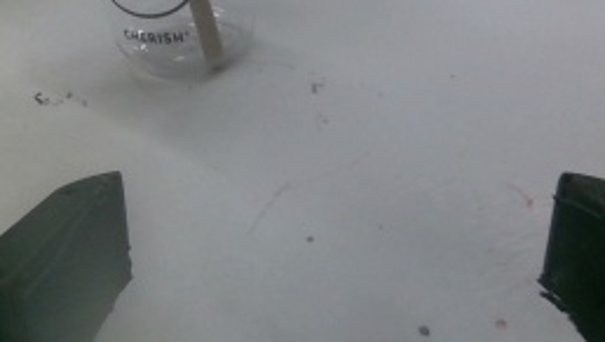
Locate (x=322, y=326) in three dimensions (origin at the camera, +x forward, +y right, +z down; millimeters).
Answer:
(149, 6, 45)

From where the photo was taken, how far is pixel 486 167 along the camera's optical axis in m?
0.193

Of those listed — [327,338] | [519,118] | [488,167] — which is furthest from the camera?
[519,118]

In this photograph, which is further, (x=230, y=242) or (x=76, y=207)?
(x=230, y=242)

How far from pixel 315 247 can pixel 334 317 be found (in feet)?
0.087

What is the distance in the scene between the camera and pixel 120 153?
0.685 feet

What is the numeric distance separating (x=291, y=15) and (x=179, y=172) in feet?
0.435

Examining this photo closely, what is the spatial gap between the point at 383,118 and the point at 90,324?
16.1 centimetres

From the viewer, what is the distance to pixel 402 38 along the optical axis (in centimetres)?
26.3

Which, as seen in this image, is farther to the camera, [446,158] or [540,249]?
[446,158]

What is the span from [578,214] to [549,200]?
0.103 m

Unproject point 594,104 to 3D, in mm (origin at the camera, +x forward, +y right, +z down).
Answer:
(218, 124, -28)

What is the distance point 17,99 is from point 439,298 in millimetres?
211

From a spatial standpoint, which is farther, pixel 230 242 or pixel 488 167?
pixel 488 167

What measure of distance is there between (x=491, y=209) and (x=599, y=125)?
2.75 inches

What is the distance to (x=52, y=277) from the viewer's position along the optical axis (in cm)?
6.8

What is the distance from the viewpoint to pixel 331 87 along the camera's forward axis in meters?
0.235

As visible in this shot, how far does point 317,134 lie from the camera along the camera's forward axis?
21.2 cm

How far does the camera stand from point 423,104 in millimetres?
223

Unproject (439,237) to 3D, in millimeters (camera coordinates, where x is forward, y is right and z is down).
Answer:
(171, 46, 22)

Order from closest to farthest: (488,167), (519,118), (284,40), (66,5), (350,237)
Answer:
1. (350,237)
2. (488,167)
3. (519,118)
4. (284,40)
5. (66,5)

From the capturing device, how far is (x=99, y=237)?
0.082 m

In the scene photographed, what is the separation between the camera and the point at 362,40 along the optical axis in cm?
26.3
